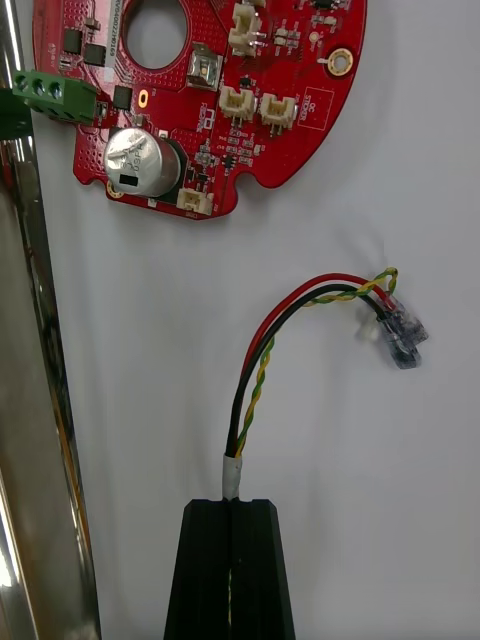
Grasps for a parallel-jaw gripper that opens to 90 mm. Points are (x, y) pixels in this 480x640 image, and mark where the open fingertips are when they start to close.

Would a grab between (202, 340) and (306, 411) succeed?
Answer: Yes

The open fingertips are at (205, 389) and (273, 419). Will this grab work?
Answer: Yes

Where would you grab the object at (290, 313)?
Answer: [[210, 351], [297, 395]]

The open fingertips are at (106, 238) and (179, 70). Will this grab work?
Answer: Yes

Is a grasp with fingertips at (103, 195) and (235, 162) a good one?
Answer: Yes

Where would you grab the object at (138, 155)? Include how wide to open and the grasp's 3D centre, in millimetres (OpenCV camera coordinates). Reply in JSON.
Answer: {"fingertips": [[152, 240], [189, 101]], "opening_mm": 38, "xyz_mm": [-17, -40, 108]}

